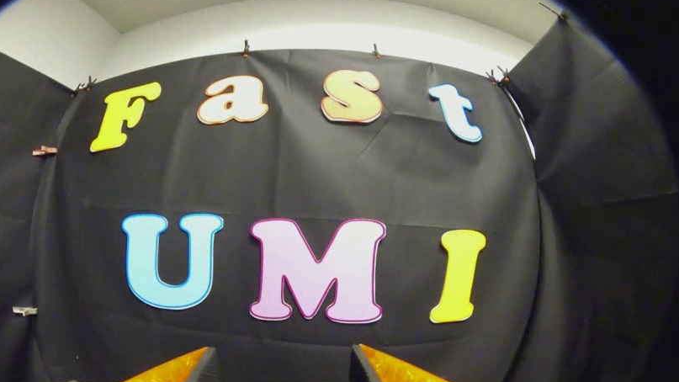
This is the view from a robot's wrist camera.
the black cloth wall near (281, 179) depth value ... 75.6 centimetres
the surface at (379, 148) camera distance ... 82.5 centimetres
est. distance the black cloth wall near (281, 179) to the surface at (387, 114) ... 42.7 centimetres
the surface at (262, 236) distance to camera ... 69.0 centimetres
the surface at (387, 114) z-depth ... 87.7 centimetres
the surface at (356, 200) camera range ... 75.8 centimetres
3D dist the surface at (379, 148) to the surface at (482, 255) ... 48.6 centimetres
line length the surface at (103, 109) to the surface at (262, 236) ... 95.4 centimetres
